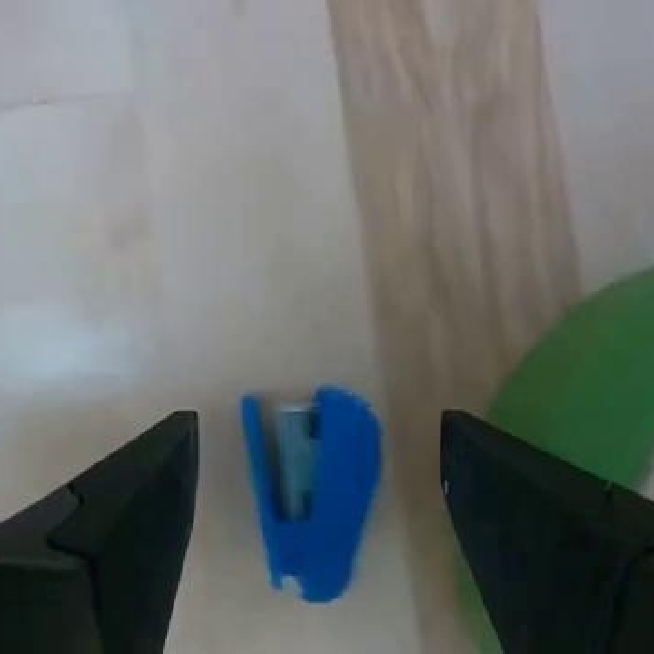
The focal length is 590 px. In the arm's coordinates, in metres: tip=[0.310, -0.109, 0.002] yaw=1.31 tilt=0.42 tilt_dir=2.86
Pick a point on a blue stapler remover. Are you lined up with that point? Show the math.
Blue stapler remover: pixel (315, 462)
Where the gripper would land: (323, 434)
Offset right in the image: about -0.002 m
Offset up in the image: about -0.006 m
Image right, in the arm's axes = (cos(yaw), sin(yaw)) = (cos(1.31), sin(1.31)) = (0.258, 0.966)
Image up, in the arm's axes = (-sin(yaw), cos(yaw)) = (-0.966, 0.258)
Move = offset right * image right + offset up * image up = -0.002 * (0.258, 0.966) + (-0.006) * (-0.966, 0.258) = (0.005, -0.003) m
Target = tip + move = (0.310, -0.109) + (0.005, -0.003) = (0.315, -0.112) m
Distance to move = sqrt(0.005^2 + (-0.003)^2) = 0.006 m
Lined up (within 0.02 m)? 0.006 < 0.02, so yes
